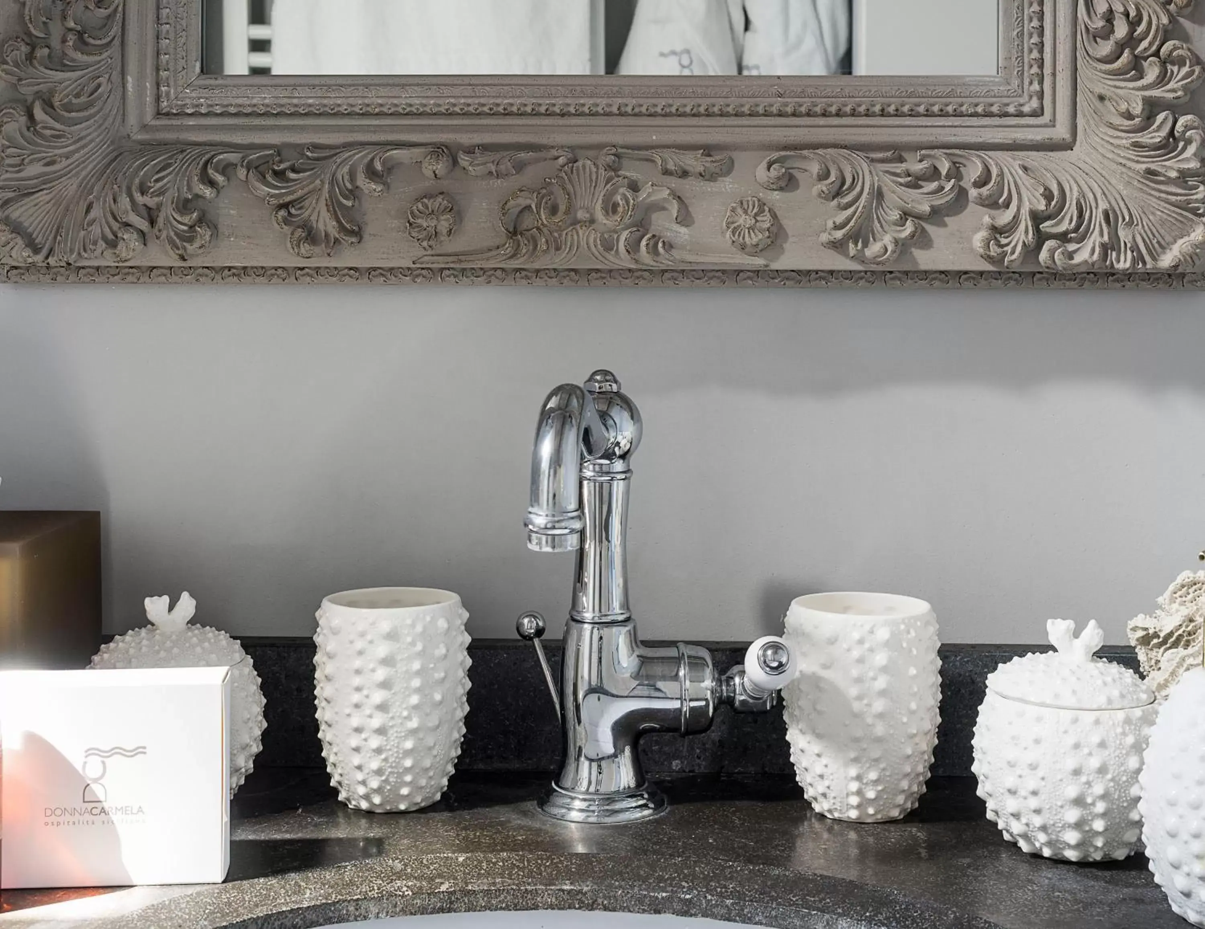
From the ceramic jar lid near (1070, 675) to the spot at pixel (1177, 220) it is 284mm.
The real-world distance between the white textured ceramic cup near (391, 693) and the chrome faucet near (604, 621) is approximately 120mm.
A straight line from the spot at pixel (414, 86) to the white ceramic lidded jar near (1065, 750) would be 508mm long.
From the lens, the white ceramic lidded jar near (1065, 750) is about 848mm away.
